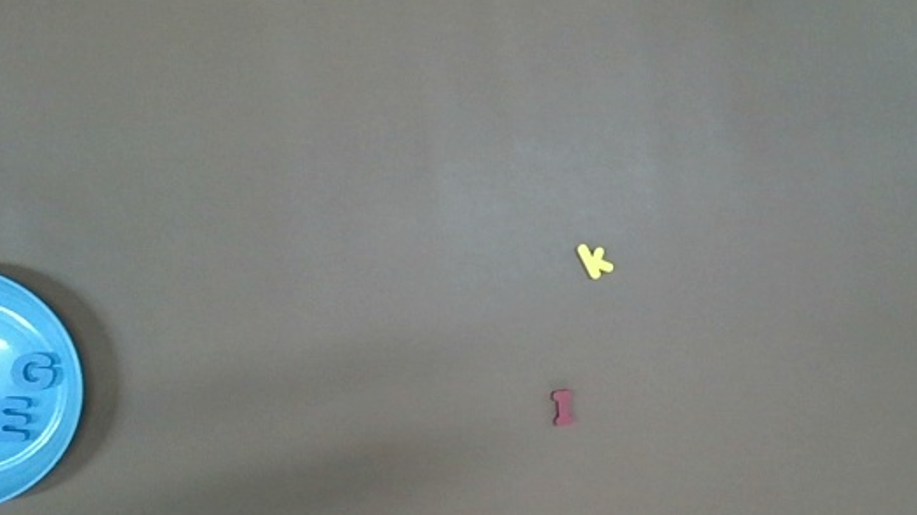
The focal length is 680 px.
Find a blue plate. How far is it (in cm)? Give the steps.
Pixel: (18, 358)
Edges: (20, 287), (20, 493)
Apparent size = 493 - 287 = 206 px
Physical size ≈ 16.7 cm
Depth = focal length · physical size / apparent size = 680 · 16.7 / 206 = 55.1 cm
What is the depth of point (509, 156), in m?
0.599
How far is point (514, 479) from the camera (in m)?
0.611
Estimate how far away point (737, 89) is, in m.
0.621
